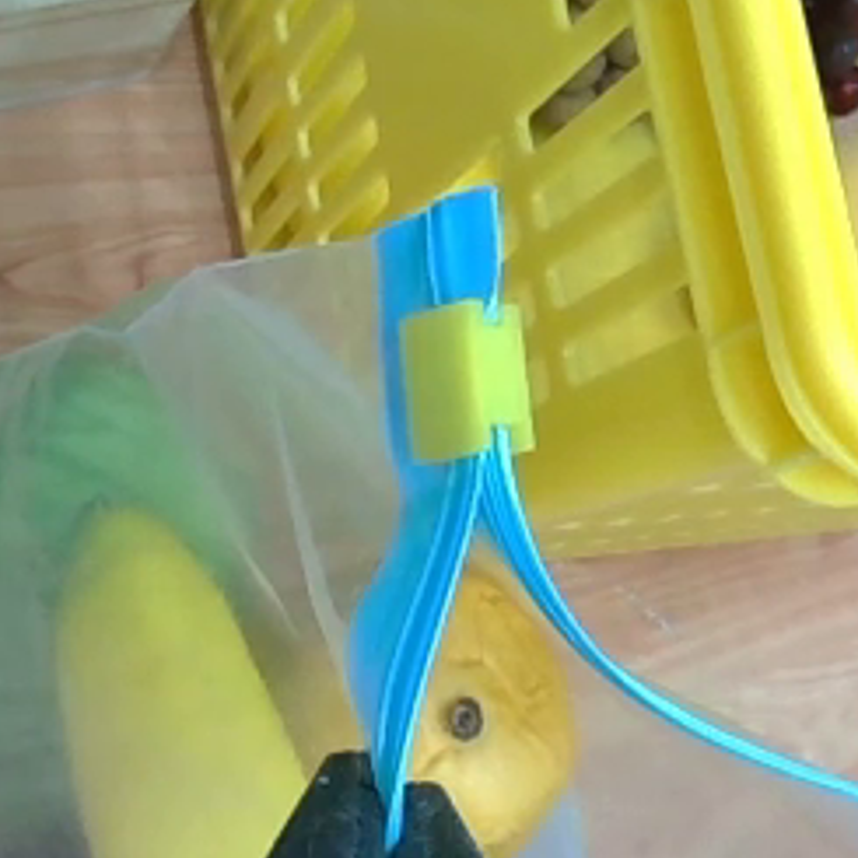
Pulled directly away from the camera, would the yellow slider lead the way ahead of the banana?
A. yes
B. no
B
If arms enter from the left and right edges of the photo and the nearer arm always does the grasp, should the left arm take the banana?
A. no
B. yes
B
If y coordinates were measured upward from the bottom edge of the photo, which of the yellow slider or the banana would have the larger y?
A. the yellow slider
B. the banana
A
Suppose the frame were flipped horizontally; would the banana then be rightward of the yellow slider?
A. no
B. yes
B
Would a camera move just long enough to touch the banana be too short to touch the yellow slider?
A. yes
B. no
B
